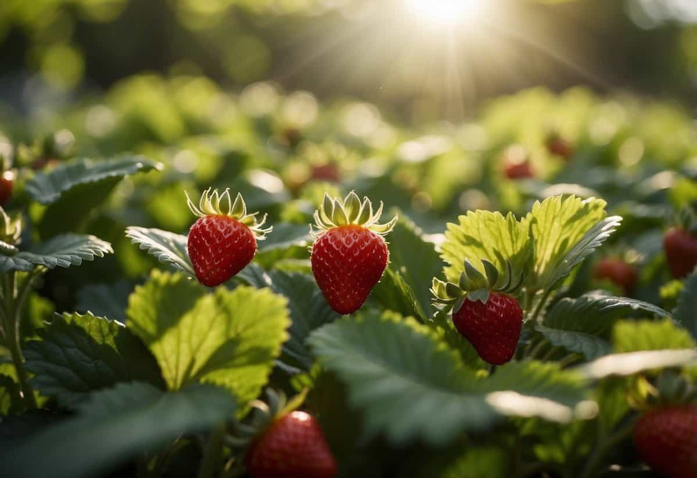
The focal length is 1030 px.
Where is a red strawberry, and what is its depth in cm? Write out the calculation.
Location: (349, 251)
Edges: (345, 313), (352, 191)
Span in pixels = sqrt((352 - 345)**2 + (313 - 191)**2) = 122 px
Actual span ~ 4.5 cm
Depth = focal length * actual span / span in pixels = 1030 * 4.5 / 122 = 38.0 cm
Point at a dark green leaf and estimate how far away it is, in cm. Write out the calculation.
Location: (86, 358)
Edges: (27, 359), (152, 356)
Span in pixels = sqrt((152 - 27)**2 + (359 - 356)**2) = 125 px
Actual span ~ 4.3 cm
Depth = focal length * actual span / span in pixels = 1030 * 4.3 / 125 = 35.4 cm
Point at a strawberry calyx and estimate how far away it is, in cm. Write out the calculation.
Location: (476, 285)
Edges: (433, 294), (523, 274)
Span in pixels = sqrt((523 - 433)**2 + (294 - 274)**2) = 92 px
Actual span ~ 3.3 cm
Depth = focal length * actual span / span in pixels = 1030 * 3.3 / 92 = 36.9 cm
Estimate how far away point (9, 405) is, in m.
0.39
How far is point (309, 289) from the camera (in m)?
0.40
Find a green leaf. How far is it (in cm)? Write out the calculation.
Location: (432, 381)
Edges: (315, 352), (572, 412)
Span in pixels = sqrt((572 - 315)**2 + (412 - 352)**2) = 264 px
Actual span ~ 8.0 cm
Depth = focal length * actual span / span in pixels = 1030 * 8.0 / 264 = 31.2 cm
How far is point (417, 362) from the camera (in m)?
0.32
